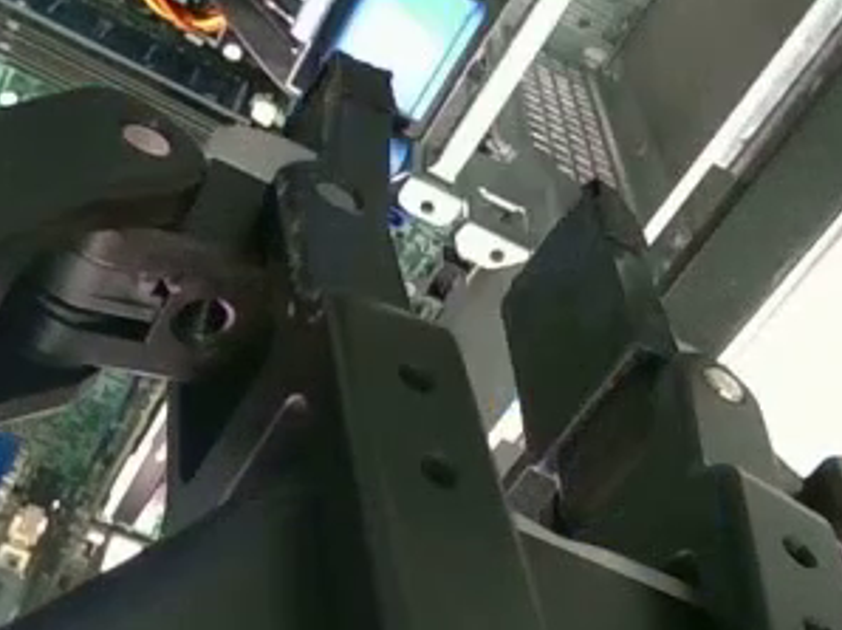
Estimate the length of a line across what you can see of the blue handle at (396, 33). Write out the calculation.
Actual size ~ 2.3 cm
Edges: (351, 8), (455, 66)
Size in the image = sqrt((455 - 351)**2 + (66 - 8)**2) = 119 px
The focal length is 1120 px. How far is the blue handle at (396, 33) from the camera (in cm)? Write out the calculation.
Distance = focal length * actual size / size in the image = 1120 * 2.3 / 119 = 21.6 cm
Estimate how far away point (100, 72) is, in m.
0.364
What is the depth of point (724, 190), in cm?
21.5
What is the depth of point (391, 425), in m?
0.085
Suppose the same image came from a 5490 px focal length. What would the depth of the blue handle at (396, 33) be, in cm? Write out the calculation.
Distance = focal length * actual size / size in the image = 5490 * 2.3 / 119 = 106.1 cm
